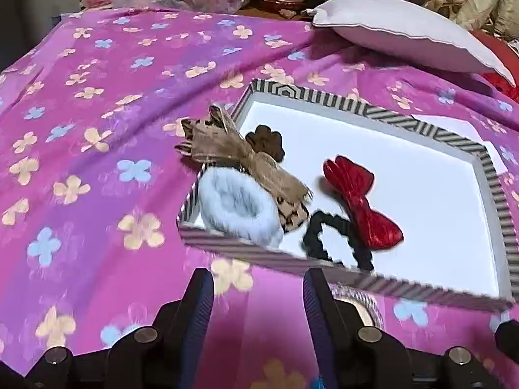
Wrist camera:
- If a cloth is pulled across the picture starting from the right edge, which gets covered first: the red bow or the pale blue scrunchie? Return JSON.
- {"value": "the red bow"}
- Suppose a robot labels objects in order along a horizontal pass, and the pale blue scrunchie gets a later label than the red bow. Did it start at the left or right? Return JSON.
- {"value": "right"}
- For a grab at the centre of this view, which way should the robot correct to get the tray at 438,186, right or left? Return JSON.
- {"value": "right"}
